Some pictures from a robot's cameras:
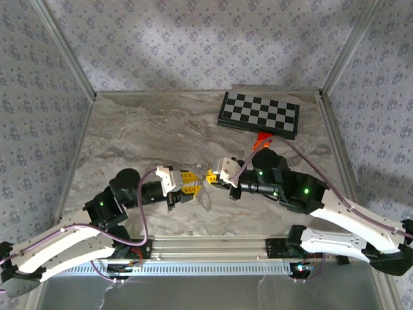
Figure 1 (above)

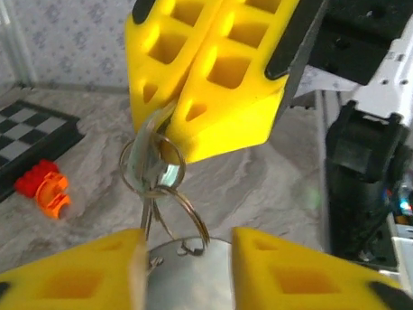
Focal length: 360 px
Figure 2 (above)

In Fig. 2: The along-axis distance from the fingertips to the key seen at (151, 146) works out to 1.0 centimeters.
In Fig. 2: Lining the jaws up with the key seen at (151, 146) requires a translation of 0.9 centimeters left and 2.5 centimeters up.
